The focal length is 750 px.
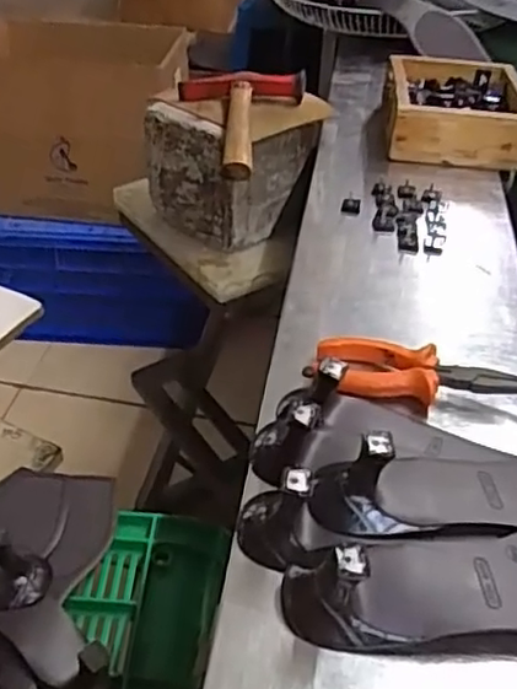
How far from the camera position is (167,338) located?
1827mm

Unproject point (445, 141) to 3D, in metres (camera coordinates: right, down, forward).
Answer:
(0.201, -0.220, 0.819)

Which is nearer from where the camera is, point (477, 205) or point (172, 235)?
point (477, 205)

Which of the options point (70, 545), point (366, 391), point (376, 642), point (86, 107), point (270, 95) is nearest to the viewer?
point (376, 642)

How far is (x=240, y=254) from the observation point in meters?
0.89

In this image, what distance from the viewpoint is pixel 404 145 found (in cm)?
82.4

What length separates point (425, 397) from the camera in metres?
0.53

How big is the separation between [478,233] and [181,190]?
0.35 metres

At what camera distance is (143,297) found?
177.7 centimetres

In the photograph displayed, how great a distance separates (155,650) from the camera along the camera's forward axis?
25.65 inches

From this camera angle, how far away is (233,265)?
877 millimetres

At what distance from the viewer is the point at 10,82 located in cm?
149.5

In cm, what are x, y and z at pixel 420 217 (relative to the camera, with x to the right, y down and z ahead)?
(15.4, -12.2, 72.7)

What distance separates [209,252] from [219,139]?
5.97 inches

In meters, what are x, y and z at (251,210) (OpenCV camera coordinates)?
(-0.009, -0.156, 0.867)

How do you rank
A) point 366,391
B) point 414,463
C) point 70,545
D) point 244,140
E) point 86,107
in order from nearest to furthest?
1. point 414,463
2. point 366,391
3. point 70,545
4. point 244,140
5. point 86,107

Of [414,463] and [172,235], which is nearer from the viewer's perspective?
[414,463]

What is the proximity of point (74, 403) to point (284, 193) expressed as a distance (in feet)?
3.09

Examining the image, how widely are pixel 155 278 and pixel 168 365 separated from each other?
1.719 ft

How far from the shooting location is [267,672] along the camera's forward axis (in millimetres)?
384

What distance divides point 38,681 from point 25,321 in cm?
50.1

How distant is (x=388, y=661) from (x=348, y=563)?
61mm

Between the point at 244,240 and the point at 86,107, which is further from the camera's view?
the point at 86,107
